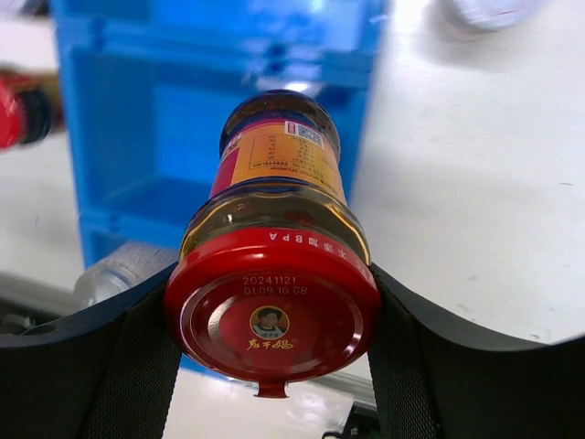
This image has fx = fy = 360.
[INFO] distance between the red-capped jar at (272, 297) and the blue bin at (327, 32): 29.8 cm
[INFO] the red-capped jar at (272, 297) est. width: 5.7 cm
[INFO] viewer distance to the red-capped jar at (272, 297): 9.8 cm
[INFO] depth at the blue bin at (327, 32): 32.2 cm
